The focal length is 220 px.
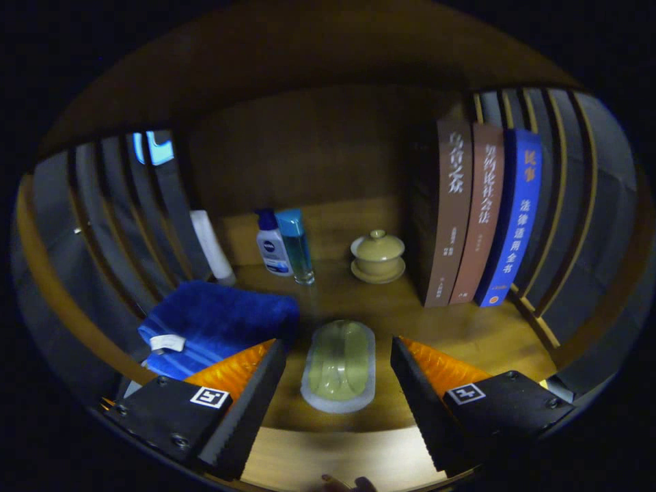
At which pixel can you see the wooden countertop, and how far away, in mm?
(483, 335), 204 mm

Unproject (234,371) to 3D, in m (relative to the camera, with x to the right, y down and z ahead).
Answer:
(-0.050, 0.074, 0.092)

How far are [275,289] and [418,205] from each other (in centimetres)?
27.1

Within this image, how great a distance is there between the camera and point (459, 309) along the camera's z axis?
25.3 centimetres

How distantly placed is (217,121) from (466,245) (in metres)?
0.43

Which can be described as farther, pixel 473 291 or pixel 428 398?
pixel 473 291

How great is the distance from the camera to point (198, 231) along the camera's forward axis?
337mm

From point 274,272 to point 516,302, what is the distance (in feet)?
1.34

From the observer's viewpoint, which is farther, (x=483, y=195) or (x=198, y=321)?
(x=198, y=321)

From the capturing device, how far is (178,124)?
27.9 centimetres

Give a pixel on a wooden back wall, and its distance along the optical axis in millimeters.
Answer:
(305, 150), 325 millimeters

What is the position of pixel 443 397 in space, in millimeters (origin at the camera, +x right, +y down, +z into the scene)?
(46, 70, 61)

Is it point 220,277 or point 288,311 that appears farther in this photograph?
point 220,277

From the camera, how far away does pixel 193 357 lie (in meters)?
0.18

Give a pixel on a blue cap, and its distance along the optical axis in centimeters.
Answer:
[290, 223], 30.0 centimeters

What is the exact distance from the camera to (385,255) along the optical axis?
0.31m

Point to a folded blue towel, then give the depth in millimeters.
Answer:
(217, 324), 213 millimeters

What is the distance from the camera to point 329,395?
15.3 cm

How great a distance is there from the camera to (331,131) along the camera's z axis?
0.30m

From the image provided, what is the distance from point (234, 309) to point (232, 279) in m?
0.17

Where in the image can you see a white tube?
(211,246)

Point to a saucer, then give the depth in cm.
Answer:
(378, 279), 32.5 cm

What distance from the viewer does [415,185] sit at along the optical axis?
281mm
